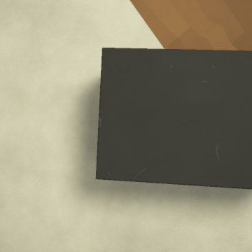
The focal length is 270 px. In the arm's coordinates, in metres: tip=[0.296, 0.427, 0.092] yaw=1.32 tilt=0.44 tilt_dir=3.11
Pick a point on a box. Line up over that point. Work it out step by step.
Box: pixel (210, 117)
Where the gripper would land: (125, 183)
Error right in the picture ~ 0.046 m
Error up in the picture ~ 0.049 m
Picture right, in the arm's axes = (cos(yaw), sin(yaw)) = (cos(1.32), sin(1.32)) = (0.248, 0.969)
Picture up, in the arm's axes = (-sin(yaw), cos(yaw)) = (-0.969, 0.248)
Move = error right * picture right + error up * picture up = 0.046 * (0.248, 0.969) + 0.049 * (-0.969, 0.248) = (-0.036, 0.057) m
Goal = tip + move = (0.296, 0.427) + (-0.036, 0.057) = (0.260, 0.484) m
Length of the move = sqrt((-0.036)**2 + 0.057**2) = 0.067 m
Lined up before the move (within 0.02 m)? 0.067 >= 0.02, so no
